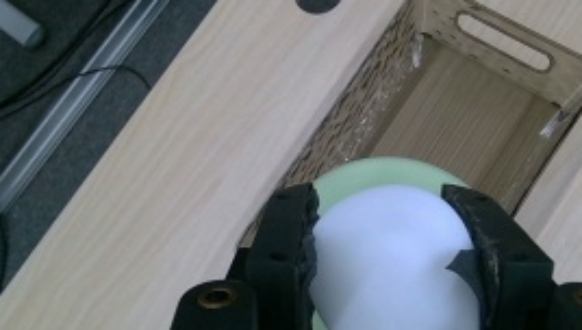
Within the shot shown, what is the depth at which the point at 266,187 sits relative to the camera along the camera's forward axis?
0.436 m

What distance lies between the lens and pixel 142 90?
4.087 feet

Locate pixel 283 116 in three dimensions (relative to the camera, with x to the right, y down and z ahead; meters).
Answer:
(-0.006, -0.045, 0.450)

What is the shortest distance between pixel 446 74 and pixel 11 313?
46.6cm

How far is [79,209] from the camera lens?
477 mm

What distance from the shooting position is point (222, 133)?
0.460m

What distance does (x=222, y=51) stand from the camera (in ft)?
1.579

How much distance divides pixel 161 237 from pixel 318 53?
0.747ft

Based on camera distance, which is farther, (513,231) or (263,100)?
(263,100)

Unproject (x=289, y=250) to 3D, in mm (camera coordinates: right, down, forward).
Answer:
(0, 15, 80)

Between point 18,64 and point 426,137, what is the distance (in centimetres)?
128.8

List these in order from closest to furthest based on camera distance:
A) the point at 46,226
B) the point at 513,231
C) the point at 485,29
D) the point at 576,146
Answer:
1. the point at 513,231
2. the point at 576,146
3. the point at 485,29
4. the point at 46,226

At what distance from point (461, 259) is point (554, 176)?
349 millimetres

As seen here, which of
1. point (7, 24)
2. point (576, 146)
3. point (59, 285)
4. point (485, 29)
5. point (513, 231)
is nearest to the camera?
point (513, 231)

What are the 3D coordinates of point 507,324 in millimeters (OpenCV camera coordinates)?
(36, 27, 74)

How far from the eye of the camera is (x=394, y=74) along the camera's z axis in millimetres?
427

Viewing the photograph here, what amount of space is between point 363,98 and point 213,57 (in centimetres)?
16.4

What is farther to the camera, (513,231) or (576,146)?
(576,146)

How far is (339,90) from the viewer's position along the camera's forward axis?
1.450ft

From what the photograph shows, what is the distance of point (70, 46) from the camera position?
132.6 centimetres

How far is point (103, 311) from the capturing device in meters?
0.445

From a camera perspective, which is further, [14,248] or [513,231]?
[14,248]

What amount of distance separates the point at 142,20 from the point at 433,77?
41.43 inches
